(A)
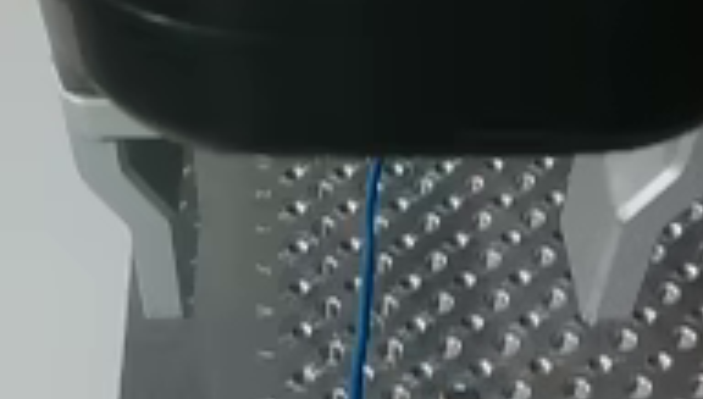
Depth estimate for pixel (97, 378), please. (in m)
0.385 meters

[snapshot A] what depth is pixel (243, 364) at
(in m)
0.377 meters

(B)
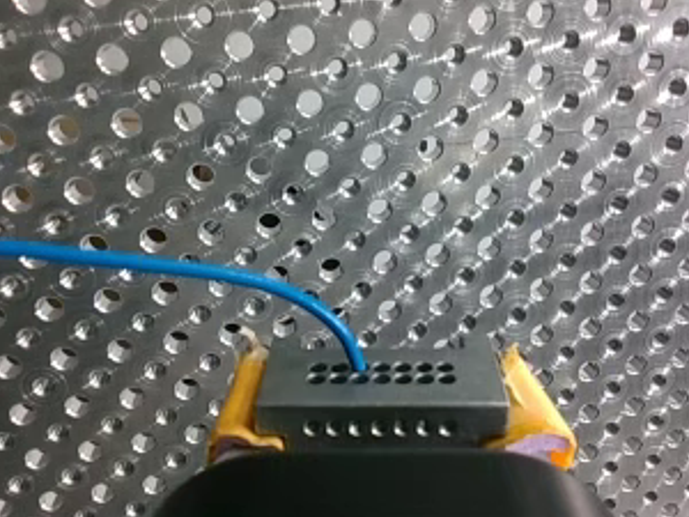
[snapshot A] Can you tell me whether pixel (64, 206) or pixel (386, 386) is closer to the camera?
Pixel (386, 386)

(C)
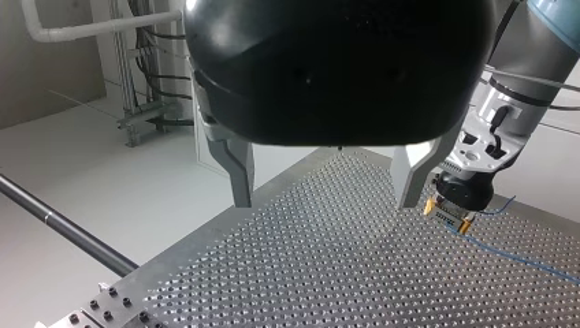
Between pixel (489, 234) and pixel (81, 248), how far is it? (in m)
0.744 meters

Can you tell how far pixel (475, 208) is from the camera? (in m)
0.562 meters

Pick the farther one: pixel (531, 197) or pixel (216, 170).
Pixel (216, 170)

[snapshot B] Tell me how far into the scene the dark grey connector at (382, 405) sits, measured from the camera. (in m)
0.112 meters

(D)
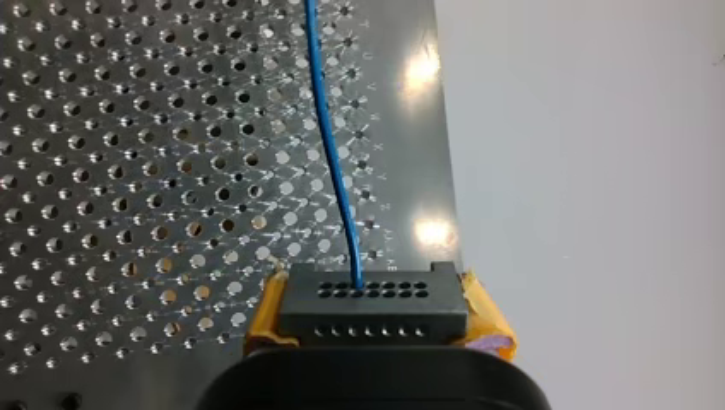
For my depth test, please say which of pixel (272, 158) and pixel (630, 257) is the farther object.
Pixel (630, 257)

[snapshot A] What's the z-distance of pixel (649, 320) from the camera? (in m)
0.397 meters

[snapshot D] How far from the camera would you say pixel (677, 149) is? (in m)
0.390 meters

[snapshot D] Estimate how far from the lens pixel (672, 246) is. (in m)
0.394 meters

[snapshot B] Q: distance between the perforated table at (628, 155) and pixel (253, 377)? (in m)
0.185 meters

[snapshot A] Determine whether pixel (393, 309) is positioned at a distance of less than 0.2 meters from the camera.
No

